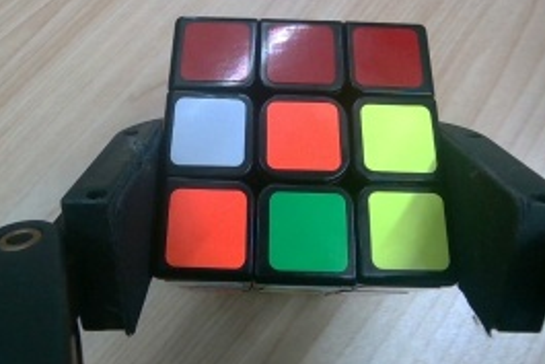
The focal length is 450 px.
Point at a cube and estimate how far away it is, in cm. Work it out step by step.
Position in the image: (301, 147)
Endpoints: (163, 149), (439, 160)
Span in the image = √((439 − 163)² + (160 − 149)²) = 276 px
Physical span ≈ 5.7 cm
Distance from the camera = focal length × physical span / span in the image = 450 × 5.7 / 276 = 9.3 cm
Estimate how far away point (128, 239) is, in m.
0.08
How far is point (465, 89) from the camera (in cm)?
17.7
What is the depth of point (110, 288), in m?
0.07
